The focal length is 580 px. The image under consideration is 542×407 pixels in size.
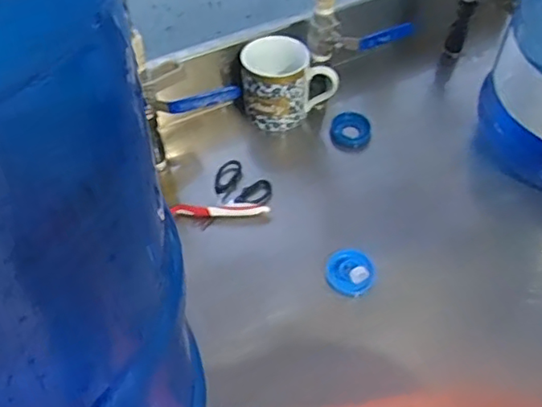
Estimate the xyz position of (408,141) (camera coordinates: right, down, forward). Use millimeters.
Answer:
(259, -117, 1089)

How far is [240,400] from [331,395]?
0.306 feet

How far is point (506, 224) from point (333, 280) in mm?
253

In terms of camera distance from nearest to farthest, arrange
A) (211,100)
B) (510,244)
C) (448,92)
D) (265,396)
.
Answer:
(265,396) → (211,100) → (510,244) → (448,92)

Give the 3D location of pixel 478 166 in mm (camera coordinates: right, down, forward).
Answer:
(277, -49, 774)

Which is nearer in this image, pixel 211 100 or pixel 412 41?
pixel 211 100

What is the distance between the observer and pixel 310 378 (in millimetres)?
605

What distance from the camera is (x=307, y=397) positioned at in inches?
23.03

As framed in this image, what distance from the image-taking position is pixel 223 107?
33.76 inches

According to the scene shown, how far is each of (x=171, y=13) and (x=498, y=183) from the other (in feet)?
1.658

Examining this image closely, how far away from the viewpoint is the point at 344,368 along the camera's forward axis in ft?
1.989

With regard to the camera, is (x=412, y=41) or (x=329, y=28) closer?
(x=329, y=28)

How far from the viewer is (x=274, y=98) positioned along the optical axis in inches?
30.52

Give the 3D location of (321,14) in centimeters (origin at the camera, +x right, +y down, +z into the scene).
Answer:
(6.2, -23.4, 72.1)

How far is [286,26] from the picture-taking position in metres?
0.796

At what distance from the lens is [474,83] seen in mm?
909

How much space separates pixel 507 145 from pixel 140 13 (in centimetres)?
51.8

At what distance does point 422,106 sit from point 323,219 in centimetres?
33.9

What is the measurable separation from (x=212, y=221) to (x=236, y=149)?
0.168m

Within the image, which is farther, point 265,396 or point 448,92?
point 448,92

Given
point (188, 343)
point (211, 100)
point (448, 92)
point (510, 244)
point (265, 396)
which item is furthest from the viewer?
point (448, 92)

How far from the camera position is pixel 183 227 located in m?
0.733

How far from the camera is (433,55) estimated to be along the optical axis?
0.945 metres
